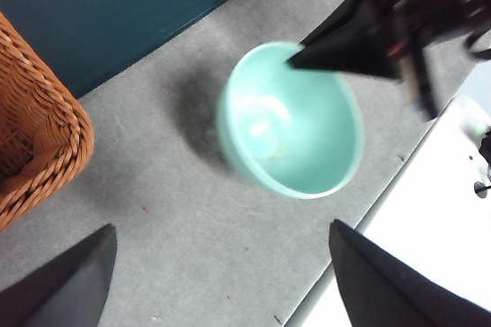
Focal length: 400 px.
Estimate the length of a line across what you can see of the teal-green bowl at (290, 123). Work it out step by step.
Real size ≈ 11.8 cm
Opposite edges: (225, 87), (361, 155)
Size in the image = √((361 − 225)² + (155 − 87)²) = 152 px
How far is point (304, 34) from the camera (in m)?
0.45
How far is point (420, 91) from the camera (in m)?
0.28
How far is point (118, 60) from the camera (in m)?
0.35
